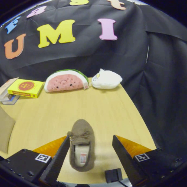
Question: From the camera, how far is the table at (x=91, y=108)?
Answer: roughly 44.6 cm

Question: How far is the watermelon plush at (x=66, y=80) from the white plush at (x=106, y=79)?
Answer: roughly 24.9 cm

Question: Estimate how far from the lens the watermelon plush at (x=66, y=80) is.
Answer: roughly 51.3 cm

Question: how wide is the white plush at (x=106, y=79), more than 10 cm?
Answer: yep

